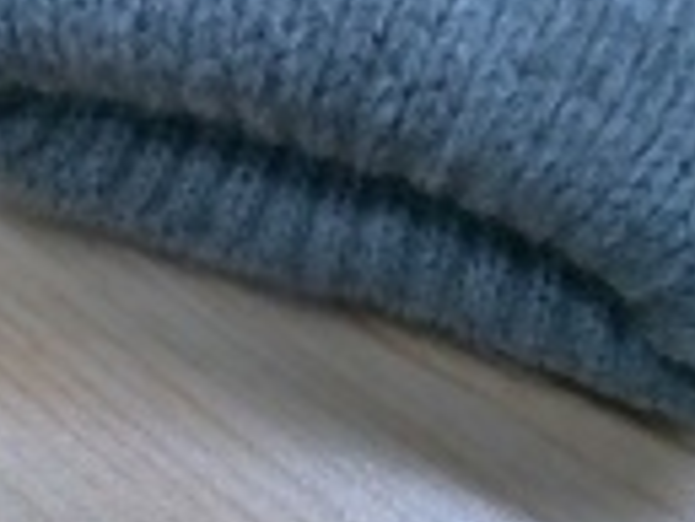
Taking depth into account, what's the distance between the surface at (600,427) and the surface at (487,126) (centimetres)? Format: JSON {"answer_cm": 3.6}
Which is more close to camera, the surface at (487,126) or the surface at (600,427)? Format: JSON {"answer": "surface at (487,126)"}
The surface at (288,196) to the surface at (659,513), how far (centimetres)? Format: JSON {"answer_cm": 4.3}
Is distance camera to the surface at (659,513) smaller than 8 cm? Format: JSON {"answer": false}
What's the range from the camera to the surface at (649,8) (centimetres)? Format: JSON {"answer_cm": 9.1}
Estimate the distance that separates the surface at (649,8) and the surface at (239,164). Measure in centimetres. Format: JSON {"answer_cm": 3.5}
